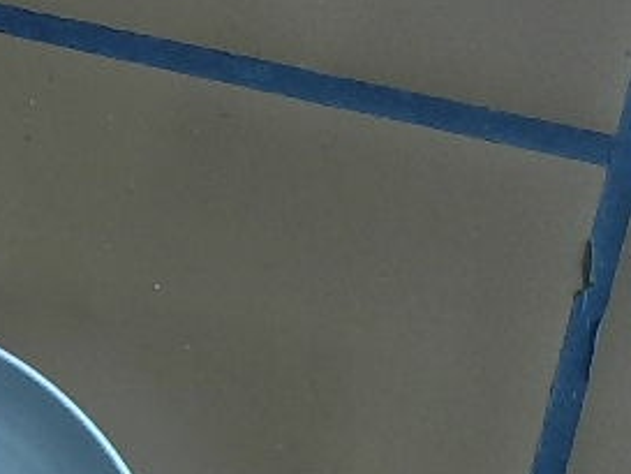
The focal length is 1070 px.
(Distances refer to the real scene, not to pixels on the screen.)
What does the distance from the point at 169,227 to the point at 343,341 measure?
0.069m

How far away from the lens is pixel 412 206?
13.96 inches

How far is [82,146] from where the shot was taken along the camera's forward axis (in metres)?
0.359

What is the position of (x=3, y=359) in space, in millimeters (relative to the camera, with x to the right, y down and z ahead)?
(-99, 39, 332)

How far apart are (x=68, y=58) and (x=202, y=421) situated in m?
0.132

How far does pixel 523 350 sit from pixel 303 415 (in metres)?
0.073

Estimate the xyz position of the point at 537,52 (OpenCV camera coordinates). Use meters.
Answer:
(0.071, -0.060, 0.356)

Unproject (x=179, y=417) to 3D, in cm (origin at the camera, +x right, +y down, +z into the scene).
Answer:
(-4.6, 6.0, 35.4)

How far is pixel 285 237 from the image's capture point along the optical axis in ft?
1.166

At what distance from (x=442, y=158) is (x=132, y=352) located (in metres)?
0.121

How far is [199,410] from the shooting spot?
354 millimetres

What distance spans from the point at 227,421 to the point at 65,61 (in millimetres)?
135

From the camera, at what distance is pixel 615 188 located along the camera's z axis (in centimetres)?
35.3

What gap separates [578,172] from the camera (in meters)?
0.354

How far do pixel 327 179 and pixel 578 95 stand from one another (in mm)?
84

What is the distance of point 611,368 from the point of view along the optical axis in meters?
0.350

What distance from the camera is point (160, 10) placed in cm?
36.1

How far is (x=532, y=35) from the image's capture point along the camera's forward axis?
14.03 inches
